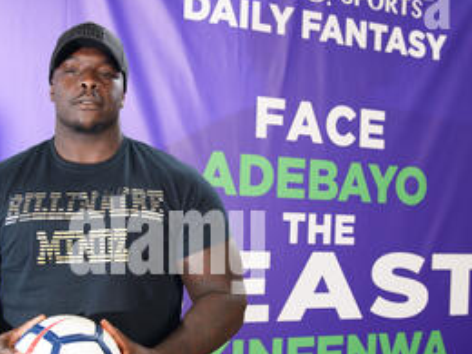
Question: How much distance separates the camera from the black baseball cap?
Answer: About 196cm.

Question: what depth is the black t-shirt at
Answer: About 190cm.

Question: Let me know whether the man is farther from the camera than 80cm. True or false?
Answer: True.

Question: What's the z-distance of pixel 227,35 from the camera?
Answer: About 253cm.

Question: Estimate depth: pixel 131,202.
Answer: About 193cm.

Question: How much distance separates the camera from pixel 298,17?
Answer: About 262cm.

